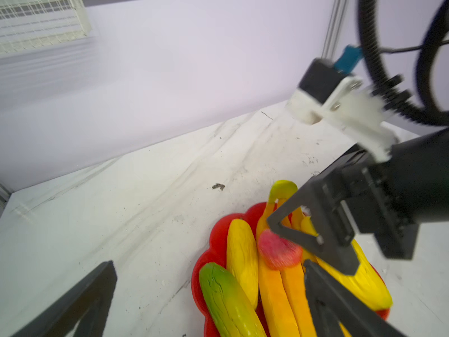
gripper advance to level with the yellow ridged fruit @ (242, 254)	140 mm.
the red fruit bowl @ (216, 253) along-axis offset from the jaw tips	157 mm.
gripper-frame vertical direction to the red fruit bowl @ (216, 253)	Down.
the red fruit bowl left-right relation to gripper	Right.
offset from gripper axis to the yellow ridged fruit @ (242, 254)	51 mm right; 154 mm down.
